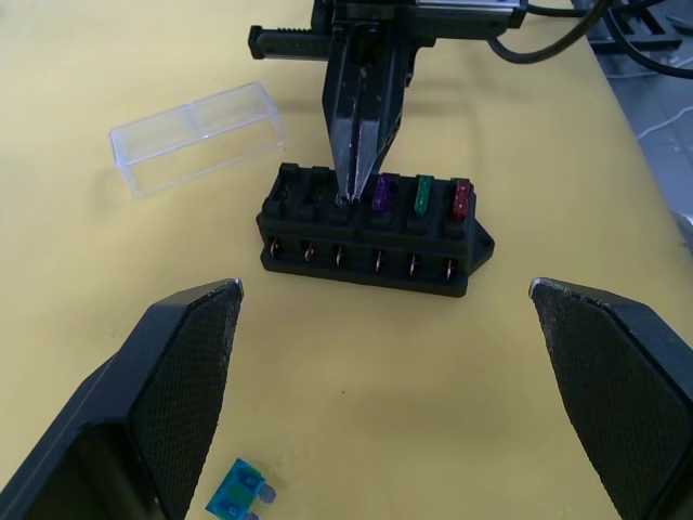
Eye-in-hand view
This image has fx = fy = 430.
the spot at (212, 495)/the spot at (341, 159) farther from lens: The spot at (341, 159).
the spot at (144, 359) distance from the spot at (504, 235): 17.9cm.
line length the spot at (212, 495) to the spot at (455, 174): 18.5cm.
the spot at (455, 174) distance from viewpoint: 22.9cm.
